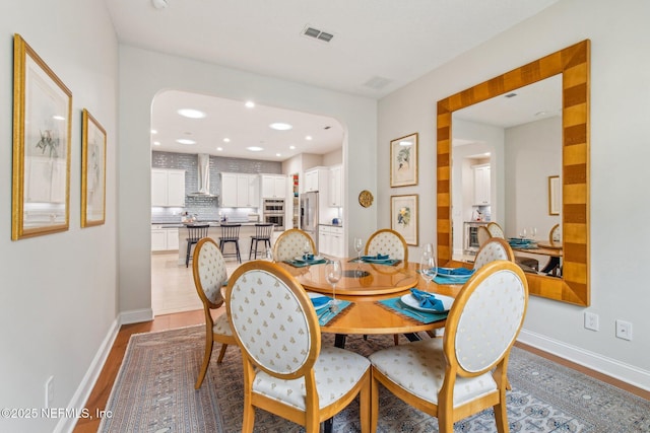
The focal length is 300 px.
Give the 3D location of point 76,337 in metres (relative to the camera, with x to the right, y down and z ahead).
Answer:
(-1.44, 0.70, 1.75)

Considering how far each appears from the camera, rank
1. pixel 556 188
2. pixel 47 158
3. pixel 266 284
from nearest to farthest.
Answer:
pixel 266 284 < pixel 47 158 < pixel 556 188

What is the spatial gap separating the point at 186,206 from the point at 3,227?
8443 millimetres

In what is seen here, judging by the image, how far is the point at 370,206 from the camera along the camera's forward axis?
454 centimetres

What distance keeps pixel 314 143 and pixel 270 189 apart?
2.67 meters

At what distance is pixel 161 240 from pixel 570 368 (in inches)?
337

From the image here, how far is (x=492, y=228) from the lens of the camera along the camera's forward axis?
302 centimetres

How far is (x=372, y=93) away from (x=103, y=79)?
3.18 m

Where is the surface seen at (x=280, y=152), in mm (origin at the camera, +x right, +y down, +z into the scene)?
(-1265, -1832, 8656)

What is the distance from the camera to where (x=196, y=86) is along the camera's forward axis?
11.2 feet

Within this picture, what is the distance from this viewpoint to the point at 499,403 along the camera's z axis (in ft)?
4.44

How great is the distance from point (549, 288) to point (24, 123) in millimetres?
3399

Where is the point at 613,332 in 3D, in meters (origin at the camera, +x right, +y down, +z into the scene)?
(2.03, 0.81, 2.12)

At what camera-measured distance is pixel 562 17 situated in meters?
2.38

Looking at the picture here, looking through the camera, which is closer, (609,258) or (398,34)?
(609,258)

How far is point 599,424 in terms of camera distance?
1624 millimetres

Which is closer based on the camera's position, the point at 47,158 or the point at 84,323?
the point at 47,158

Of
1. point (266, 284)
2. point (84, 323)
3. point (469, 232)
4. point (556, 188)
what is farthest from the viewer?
point (469, 232)

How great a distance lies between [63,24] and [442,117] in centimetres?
330

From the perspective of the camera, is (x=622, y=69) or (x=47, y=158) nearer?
(x=47, y=158)

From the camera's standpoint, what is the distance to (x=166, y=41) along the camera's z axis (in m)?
3.02

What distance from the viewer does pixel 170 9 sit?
2555mm

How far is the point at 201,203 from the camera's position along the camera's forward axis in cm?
912
